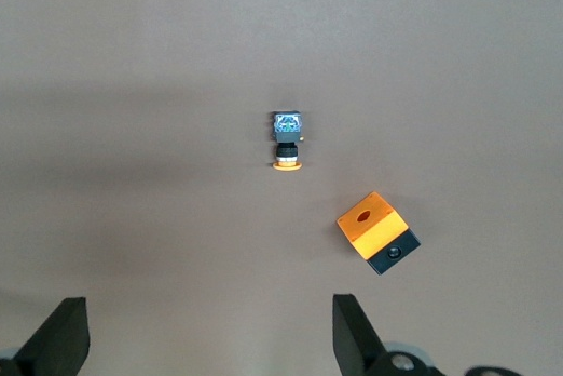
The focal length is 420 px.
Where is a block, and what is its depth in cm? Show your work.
Position in the image: (375, 229)
Edge pixels: (356, 204), (399, 260)
Size in pixels = sqrt((399 - 356)^2 + (260 - 204)^2) = 71 px
Real size ≈ 9.3 cm
Distance from the camera = focal length * real size / size in pixels = 420 * 9.3 / 71 = 55.0 cm
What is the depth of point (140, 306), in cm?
63.5
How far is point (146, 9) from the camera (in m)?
0.526
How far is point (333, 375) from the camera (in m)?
0.683
